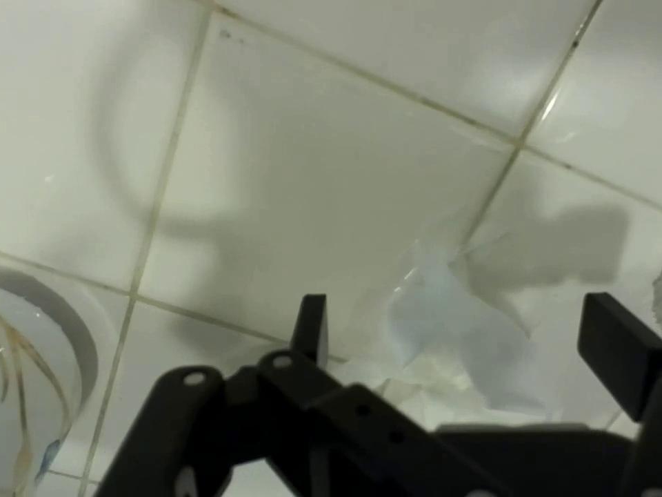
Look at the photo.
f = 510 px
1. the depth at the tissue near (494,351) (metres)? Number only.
0.215
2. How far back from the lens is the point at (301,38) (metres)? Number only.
0.162
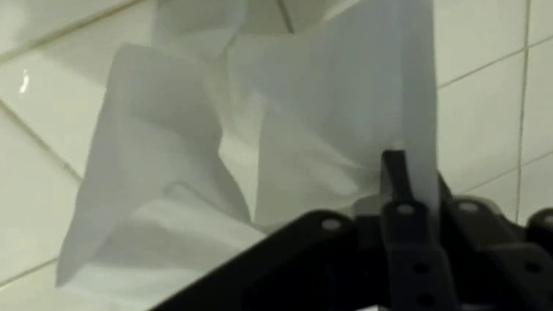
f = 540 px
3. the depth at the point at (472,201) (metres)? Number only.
0.128
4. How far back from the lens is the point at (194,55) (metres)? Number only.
0.213
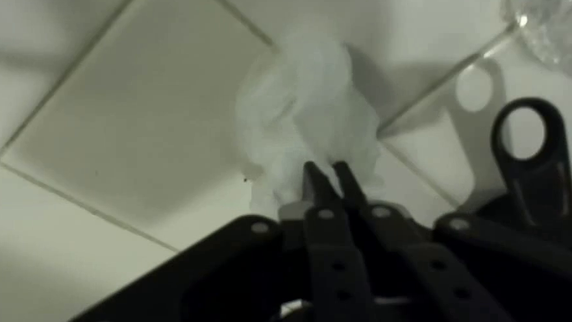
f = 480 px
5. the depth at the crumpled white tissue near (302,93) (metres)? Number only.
0.173
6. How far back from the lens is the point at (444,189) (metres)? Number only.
0.237
